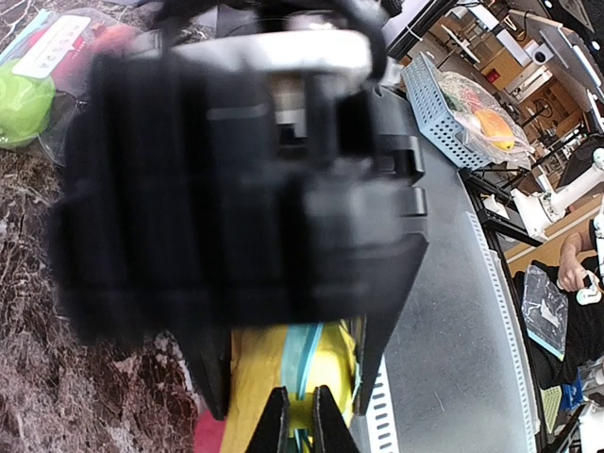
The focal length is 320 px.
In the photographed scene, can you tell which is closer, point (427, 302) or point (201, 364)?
point (201, 364)

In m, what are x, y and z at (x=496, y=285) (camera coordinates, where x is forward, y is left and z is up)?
(0.534, -0.390, -0.111)

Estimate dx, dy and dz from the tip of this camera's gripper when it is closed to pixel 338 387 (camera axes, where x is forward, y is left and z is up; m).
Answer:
(0.006, -0.012, 0.001)

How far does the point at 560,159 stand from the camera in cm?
387.3

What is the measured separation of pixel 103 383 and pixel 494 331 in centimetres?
55.4

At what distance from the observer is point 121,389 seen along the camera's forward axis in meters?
0.19

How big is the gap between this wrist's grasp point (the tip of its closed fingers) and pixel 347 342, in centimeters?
2.8

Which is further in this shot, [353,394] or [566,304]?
[566,304]

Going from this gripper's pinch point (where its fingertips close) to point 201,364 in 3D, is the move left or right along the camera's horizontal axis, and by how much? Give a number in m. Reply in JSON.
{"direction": "left", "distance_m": 0.036}

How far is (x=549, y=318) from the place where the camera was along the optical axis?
2.001 ft

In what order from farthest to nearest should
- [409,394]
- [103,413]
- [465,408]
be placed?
[465,408] → [409,394] → [103,413]

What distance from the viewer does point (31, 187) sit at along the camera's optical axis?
0.705 feet

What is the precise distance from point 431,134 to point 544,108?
4.91m

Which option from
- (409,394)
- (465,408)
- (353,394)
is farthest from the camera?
(465,408)

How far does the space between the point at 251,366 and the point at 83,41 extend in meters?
0.31

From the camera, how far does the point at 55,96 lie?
0.20m

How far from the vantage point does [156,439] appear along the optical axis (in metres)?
0.18

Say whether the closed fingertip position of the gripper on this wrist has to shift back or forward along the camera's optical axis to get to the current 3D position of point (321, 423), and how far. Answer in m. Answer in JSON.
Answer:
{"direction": "back", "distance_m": 0.022}

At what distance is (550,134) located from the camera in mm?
3905

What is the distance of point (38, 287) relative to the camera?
18.8 centimetres

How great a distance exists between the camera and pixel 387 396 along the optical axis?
11.61 inches

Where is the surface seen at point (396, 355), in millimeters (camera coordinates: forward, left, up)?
(329, -114, -141)

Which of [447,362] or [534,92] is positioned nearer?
[447,362]

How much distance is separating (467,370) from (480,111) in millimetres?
535

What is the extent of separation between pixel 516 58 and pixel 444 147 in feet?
0.89

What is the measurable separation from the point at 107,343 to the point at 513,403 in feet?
1.92

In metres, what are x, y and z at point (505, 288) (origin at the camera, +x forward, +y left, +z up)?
(0.551, -0.426, -0.122)
